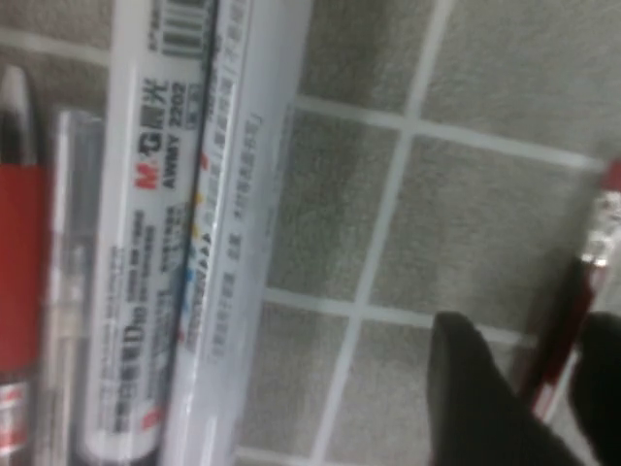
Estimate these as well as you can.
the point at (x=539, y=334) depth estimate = 13.0 cm
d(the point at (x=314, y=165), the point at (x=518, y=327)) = 5.7 cm
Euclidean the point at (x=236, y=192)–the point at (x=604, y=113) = 7.4 cm
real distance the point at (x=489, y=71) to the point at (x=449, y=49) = 0.9 cm
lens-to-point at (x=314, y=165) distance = 11.5 cm
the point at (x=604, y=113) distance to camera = 11.5 cm
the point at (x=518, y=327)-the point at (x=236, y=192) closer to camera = the point at (x=236, y=192)
